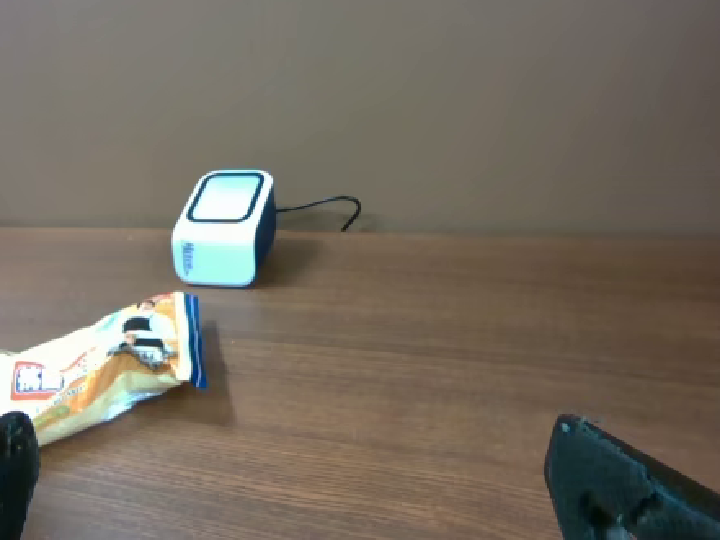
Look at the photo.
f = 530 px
Q: Figure out the distance from the fingertips to the packet near (77, 379). Measure in centimetres.
A: 30.5
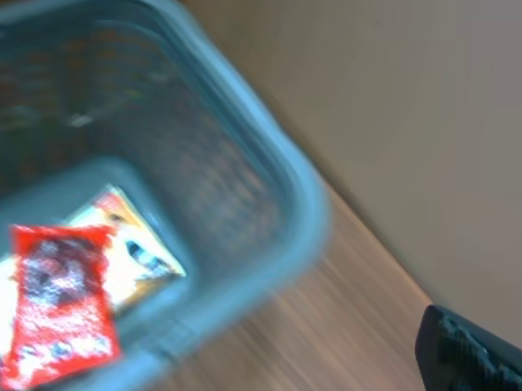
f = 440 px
Q: Figure out the distance from the fingertips to the packet near (64, 343). Measure in centimetres.
A: 38.1
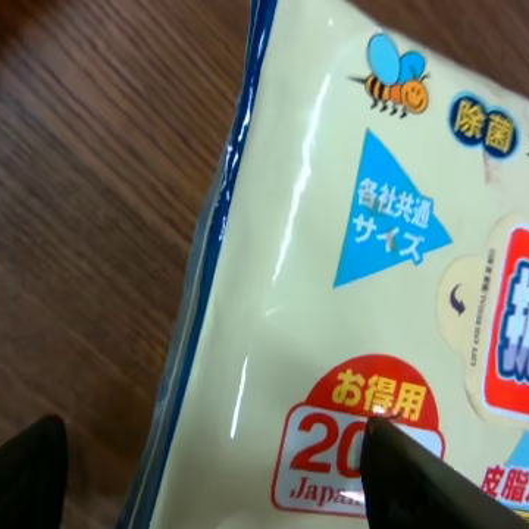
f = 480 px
Q: Figure out the distance from the fingertips to the packet near (440, 271). Measure in centimetres.
A: 6.1
